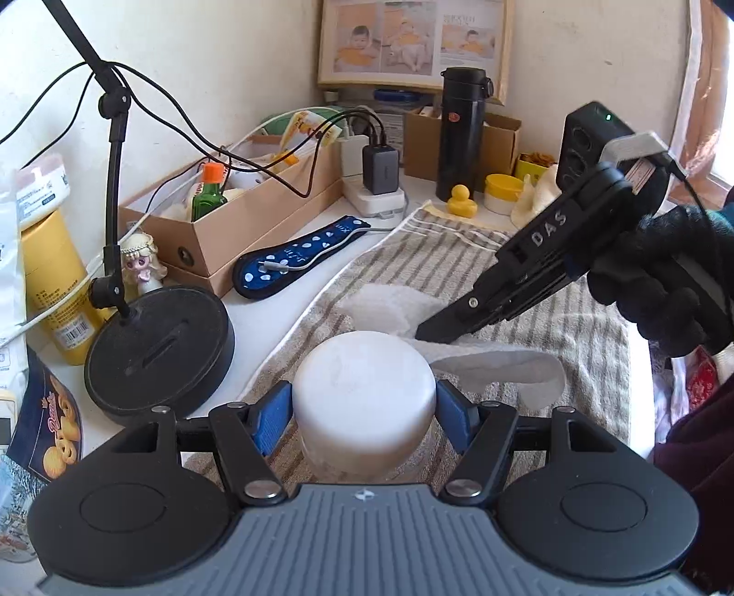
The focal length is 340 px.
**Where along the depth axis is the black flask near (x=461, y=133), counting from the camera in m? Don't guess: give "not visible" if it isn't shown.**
0.428m

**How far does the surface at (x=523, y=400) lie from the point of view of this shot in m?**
0.246m

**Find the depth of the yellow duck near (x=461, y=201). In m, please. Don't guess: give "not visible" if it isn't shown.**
0.467m

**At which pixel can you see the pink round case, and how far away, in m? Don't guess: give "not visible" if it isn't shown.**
not visible

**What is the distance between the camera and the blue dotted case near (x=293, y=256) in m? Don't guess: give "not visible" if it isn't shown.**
0.387m

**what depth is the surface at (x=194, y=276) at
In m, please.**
0.336m

